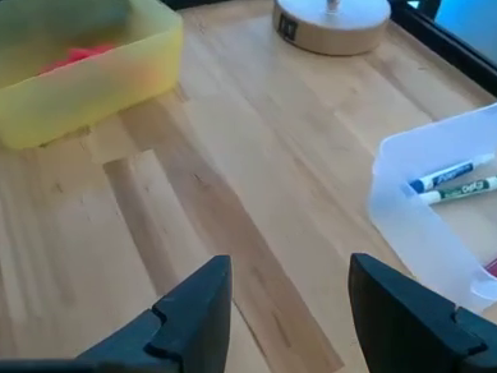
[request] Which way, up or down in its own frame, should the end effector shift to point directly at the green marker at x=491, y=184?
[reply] Down.
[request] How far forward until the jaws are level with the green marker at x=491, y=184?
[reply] 233 mm.
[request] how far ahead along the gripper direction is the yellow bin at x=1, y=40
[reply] 324 mm.
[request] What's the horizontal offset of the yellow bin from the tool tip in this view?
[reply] Left: 256 mm.
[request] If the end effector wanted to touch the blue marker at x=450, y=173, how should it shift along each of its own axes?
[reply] Right: 154 mm, down: 47 mm, forward: 241 mm.
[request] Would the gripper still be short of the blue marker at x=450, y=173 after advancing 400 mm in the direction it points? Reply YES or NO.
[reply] NO.
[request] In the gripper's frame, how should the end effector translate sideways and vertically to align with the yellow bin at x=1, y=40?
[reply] Left: 256 mm, up: 61 mm.
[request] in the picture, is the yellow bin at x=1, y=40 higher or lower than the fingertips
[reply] Higher.
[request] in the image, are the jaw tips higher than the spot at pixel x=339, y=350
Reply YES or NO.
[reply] YES.
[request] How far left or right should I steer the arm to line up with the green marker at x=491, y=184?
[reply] Right: 187 mm.
